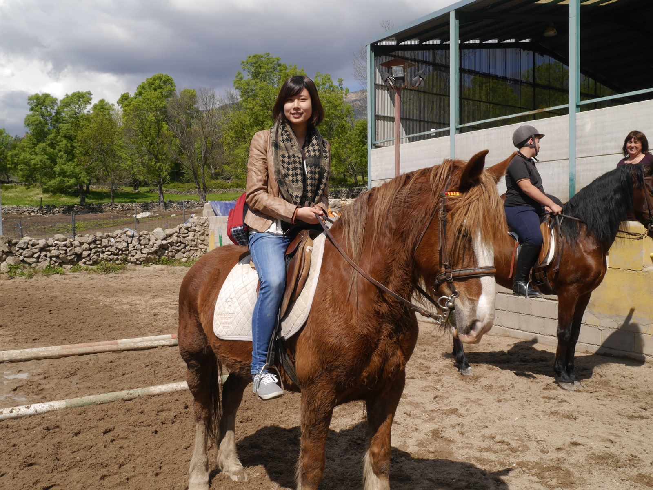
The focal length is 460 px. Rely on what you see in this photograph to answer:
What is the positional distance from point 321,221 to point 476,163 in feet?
2.95

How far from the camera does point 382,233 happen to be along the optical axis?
234 centimetres

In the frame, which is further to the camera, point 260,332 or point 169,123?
point 169,123

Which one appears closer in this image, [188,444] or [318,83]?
[188,444]

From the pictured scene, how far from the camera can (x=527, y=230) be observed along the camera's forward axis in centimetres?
536

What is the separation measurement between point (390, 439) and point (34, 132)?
179 ft

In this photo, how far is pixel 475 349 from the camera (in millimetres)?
7074

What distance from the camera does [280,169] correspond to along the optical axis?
2736 millimetres

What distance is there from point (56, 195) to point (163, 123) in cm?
1511

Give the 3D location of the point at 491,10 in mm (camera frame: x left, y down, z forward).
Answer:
(-4425, -6281, 12211)

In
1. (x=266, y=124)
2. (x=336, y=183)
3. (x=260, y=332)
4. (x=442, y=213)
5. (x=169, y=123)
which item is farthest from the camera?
(x=336, y=183)

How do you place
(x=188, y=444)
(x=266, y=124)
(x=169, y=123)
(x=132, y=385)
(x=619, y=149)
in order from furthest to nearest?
(x=169, y=123)
(x=266, y=124)
(x=619, y=149)
(x=132, y=385)
(x=188, y=444)

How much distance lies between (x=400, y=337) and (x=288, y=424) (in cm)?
242

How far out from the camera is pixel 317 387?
239 cm

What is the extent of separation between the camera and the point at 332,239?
2.52 m

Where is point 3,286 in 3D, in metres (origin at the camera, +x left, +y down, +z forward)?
(8.08, 1.05, 11.43)

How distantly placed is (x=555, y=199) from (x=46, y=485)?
6.02 meters

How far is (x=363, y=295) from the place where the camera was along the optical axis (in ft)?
7.70

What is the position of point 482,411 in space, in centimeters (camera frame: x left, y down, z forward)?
(-157, 168, 460)

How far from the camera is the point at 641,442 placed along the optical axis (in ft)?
12.7

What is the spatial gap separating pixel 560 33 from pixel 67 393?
17393 millimetres

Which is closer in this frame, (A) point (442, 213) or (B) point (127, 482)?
(A) point (442, 213)

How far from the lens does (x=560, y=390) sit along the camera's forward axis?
205 inches
